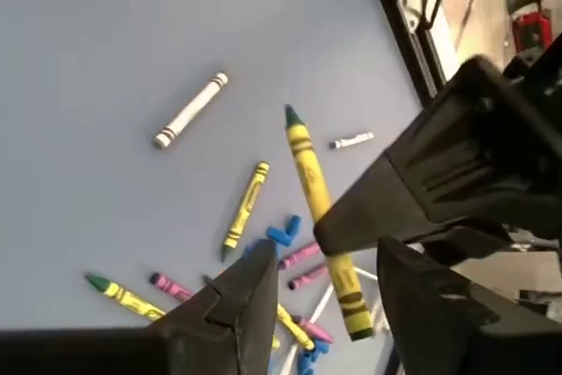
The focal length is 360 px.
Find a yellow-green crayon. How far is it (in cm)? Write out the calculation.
Location: (261, 169)
Edge pixels: (222, 260), (265, 162)
Apparent span = √((265 − 222)² + (260 − 162)²) = 107 px
Physical span ≈ 9.0 cm
Distance from the camera = focal length × physical span ÷ apparent span = 360 × 9.0 ÷ 107 = 30.3 cm
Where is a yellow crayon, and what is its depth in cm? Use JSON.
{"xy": [303, 341], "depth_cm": 34.1}
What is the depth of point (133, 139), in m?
0.233
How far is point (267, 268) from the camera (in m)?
0.084
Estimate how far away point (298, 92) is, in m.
0.349
